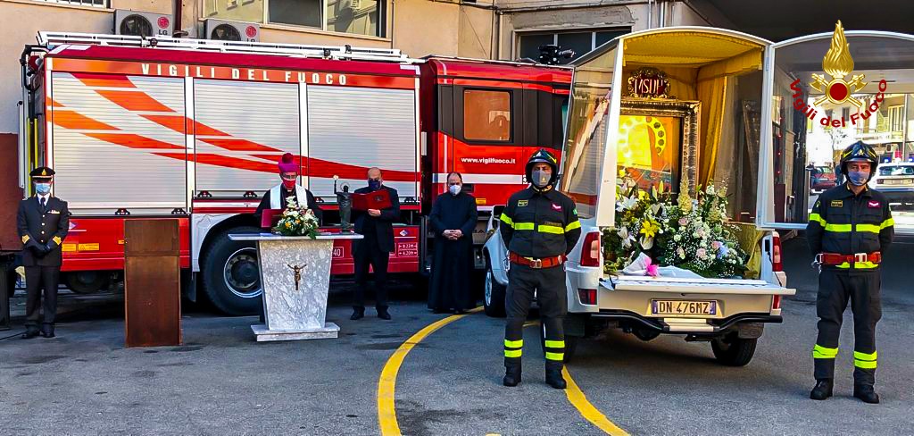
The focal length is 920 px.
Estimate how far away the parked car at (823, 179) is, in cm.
883.6
